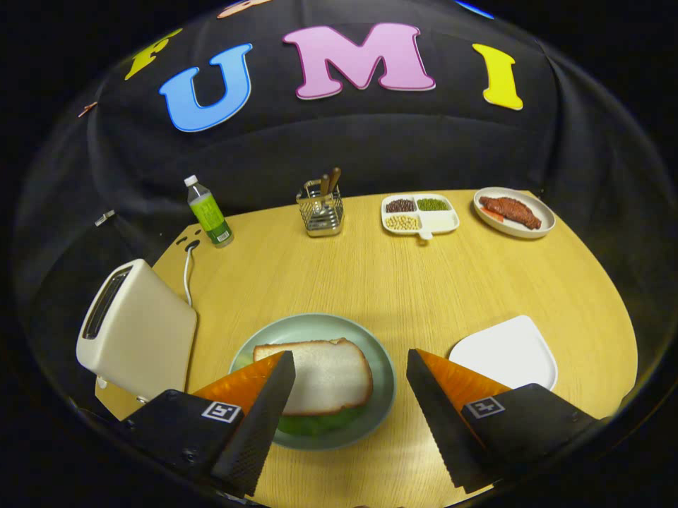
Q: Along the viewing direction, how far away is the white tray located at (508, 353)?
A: About 0.205 meters.
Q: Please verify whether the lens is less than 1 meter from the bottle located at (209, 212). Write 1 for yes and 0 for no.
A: 1
